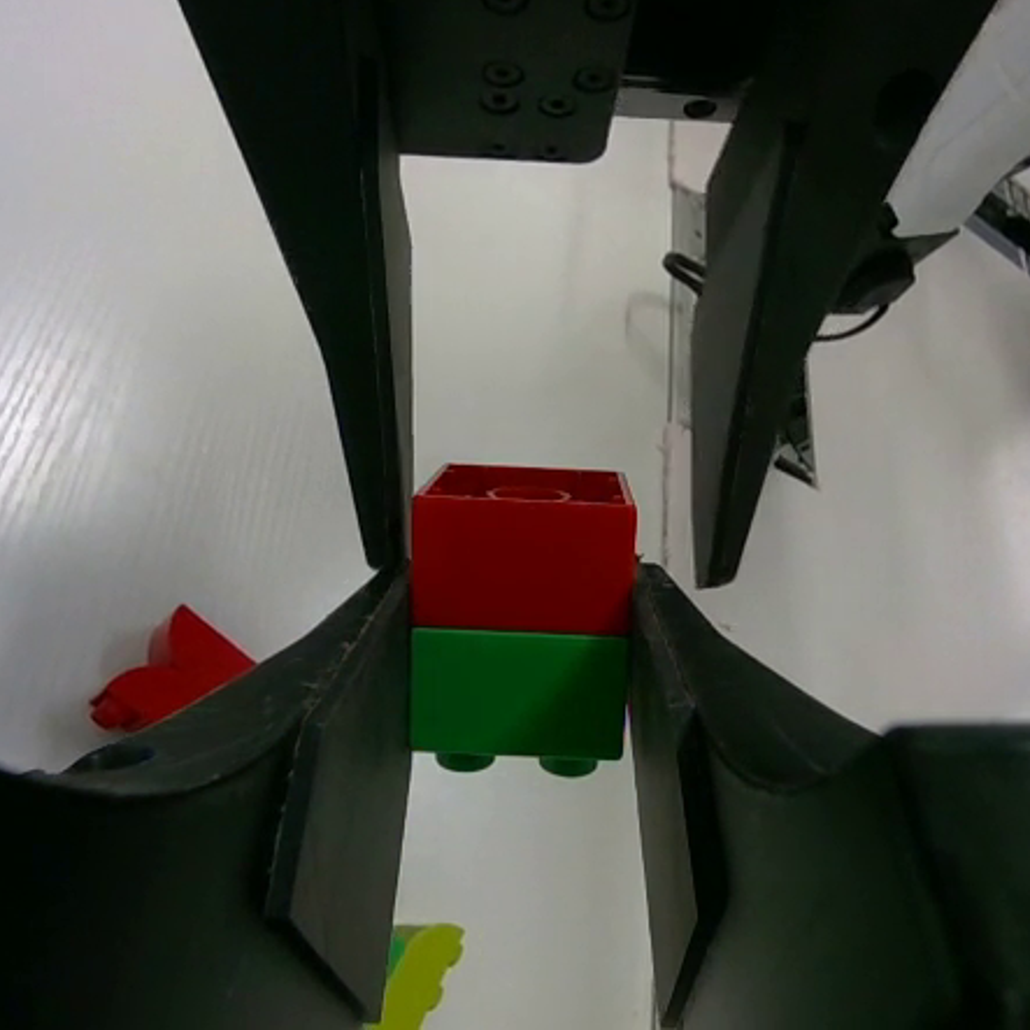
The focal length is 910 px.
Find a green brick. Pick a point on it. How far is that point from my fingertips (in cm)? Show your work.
Where the fingertips would meet: at (520, 586), depth ~ 14.9 cm
Green brick: at (494, 691), depth ~ 13.3 cm
Ahead = object depth - fingertip depth = 13.3 - 14.9 = -1.6 cm
Right of the fingertips ~ -0.3 cm
Down from the fingertips ~ 1.3 cm
Distance = sqrt(ahead**2 + right**2 + down**2) = sqrt((-1.6)**2 + (-0.3)**2 + 1.3**2) = 2.1 cm
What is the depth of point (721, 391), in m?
0.15
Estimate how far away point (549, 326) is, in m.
0.53
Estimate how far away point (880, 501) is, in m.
0.66
